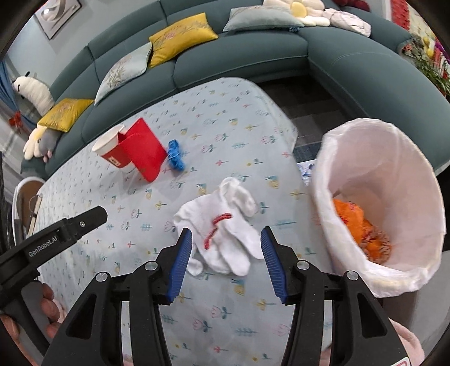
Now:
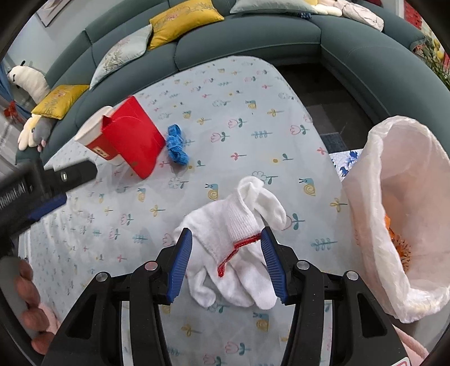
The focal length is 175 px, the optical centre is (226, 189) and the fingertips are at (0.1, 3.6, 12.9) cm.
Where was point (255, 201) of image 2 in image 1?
[233, 195]
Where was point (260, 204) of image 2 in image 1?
[237, 197]
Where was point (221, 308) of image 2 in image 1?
[207, 276]
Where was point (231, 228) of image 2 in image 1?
[214, 214]
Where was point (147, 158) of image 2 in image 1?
[153, 166]
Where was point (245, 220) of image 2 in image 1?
[225, 208]
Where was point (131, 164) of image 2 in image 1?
[140, 171]
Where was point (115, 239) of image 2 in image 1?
[125, 230]
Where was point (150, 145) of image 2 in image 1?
[155, 156]
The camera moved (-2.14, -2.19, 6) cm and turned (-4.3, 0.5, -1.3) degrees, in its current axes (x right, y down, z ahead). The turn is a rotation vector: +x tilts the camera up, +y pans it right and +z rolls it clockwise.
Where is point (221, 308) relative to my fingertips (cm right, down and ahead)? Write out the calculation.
Same point in image 1: (207, 276)
Lens distortion: too large to triangulate
Depth by eye ≈ 13.3 cm
Right of the camera ≈ -0.5 cm
Down from the camera ≈ 10.9 cm
Offset = (right, down, depth) - fingertips = (-0.5, 10.9, 13.3) - (0.1, 3.6, 12.9) = (-0.6, 7.3, 0.4) cm
Between the fingers? no
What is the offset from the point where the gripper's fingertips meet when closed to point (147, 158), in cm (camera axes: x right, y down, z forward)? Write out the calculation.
Same point in image 1: (153, 166)
Lens distortion: small
Corrected for the turn = (153, 166) rotated by (4.3, -0.5, 1.3) degrees = (151, 151)
Shift in y = 151 - 158 = -7 px, too small to triangulate
Depth by eye ≈ 20.7 cm
Right of the camera ≈ -10.1 cm
Down from the camera ≈ -4.0 cm
Offset = (right, down, depth) - fingertips = (-10.1, -4.0, 20.7) - (0.1, 3.6, 12.9) = (-10.2, -7.6, 7.8) cm
Between the fingers? no
